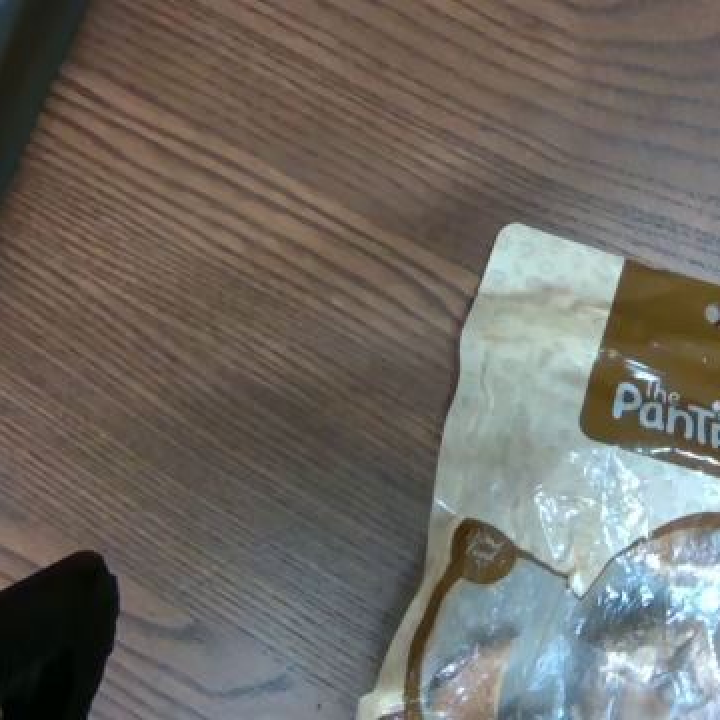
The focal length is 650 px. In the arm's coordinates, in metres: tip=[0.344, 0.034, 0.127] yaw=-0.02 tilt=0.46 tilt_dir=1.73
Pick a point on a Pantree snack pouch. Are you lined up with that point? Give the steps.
Pantree snack pouch: pixel (693, 437)
Going straight down, the gripper lands at: (476, 463)
Offset right in the picture ≈ 0.067 m
Offset up in the picture ≈ 0.011 m
Picture right, in the arm's axes = (cos(yaw), sin(yaw)) = (cos(-0.02), sin(-0.02)) = (1.000, -0.020)
Picture up, in the arm's axes = (-sin(yaw), cos(yaw)) = (0.020, 1.000)
Move = offset right × picture right + offset up × picture up = 0.067 × (1.000, -0.020) + 0.011 × (0.020, 1.000) = (0.067, 0.010) m
Target = tip + move = (0.344, 0.034) + (0.067, 0.010) = (0.411, 0.044) m
Distance to move = √(0.067² + 0.010²) = 0.068 m
Lined up (within 0.02 m)? 0.068 ≥ 0.02, so no
